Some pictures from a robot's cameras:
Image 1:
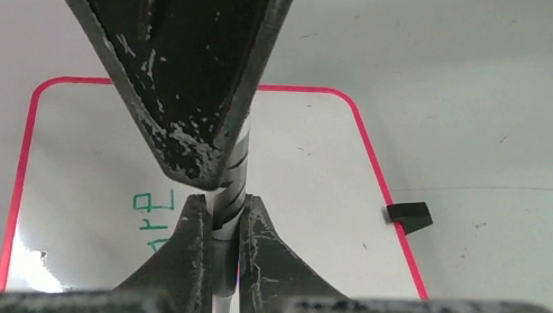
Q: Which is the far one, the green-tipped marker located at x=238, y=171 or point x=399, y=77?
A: Point x=399, y=77.
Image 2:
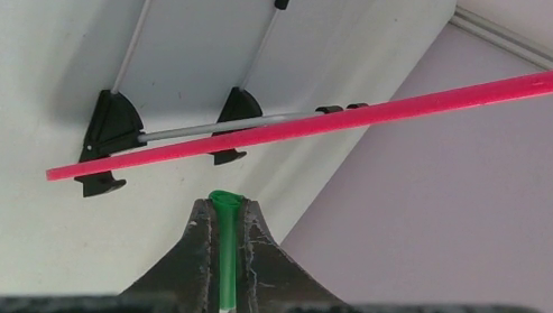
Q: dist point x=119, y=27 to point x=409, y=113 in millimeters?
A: Approx. 190 mm.
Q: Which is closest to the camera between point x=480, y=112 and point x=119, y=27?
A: Point x=119, y=27.
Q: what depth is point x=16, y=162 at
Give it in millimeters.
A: Approx. 273 mm.
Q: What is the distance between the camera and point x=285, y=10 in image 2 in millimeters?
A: Approx. 423 mm.
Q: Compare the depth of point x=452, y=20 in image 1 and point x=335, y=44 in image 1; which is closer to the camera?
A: Point x=452, y=20 in image 1.
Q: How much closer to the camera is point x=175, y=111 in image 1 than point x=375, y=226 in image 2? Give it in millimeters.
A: 791 mm.
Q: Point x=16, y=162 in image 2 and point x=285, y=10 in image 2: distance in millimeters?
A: Approx. 257 mm.
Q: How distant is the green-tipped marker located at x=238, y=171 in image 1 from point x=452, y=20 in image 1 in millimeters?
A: Approx. 405 mm.
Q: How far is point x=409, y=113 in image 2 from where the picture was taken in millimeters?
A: Approx. 161 mm.
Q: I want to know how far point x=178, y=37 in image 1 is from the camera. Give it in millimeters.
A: Approx. 87 mm.
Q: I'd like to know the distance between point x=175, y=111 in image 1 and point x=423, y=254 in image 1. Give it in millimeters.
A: Approx. 322 mm.
